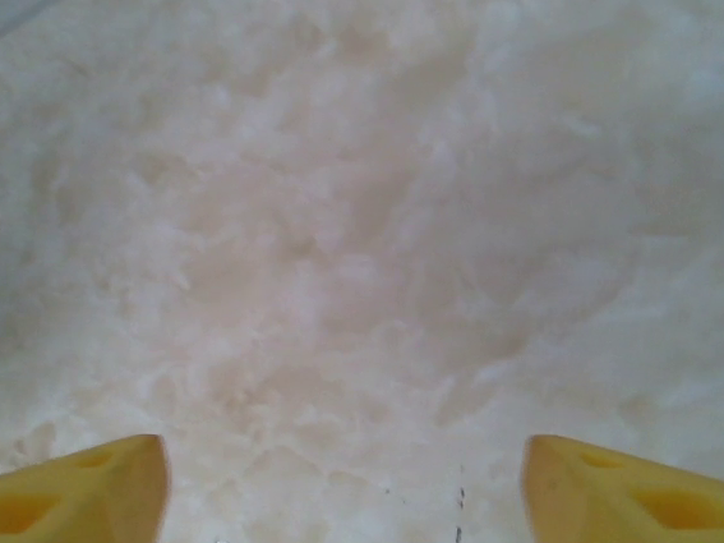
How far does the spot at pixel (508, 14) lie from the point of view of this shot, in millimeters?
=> 265 millimeters
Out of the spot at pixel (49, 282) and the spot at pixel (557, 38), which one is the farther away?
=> the spot at pixel (49, 282)
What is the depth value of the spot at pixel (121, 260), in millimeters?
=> 329 millimeters
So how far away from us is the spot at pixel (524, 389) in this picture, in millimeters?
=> 207 millimeters
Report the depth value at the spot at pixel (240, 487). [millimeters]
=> 244 millimeters
